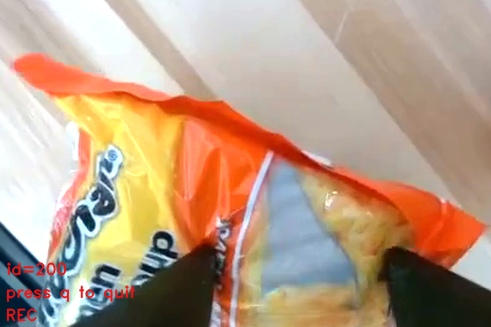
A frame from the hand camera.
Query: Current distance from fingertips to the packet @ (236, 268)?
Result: 22 millimetres
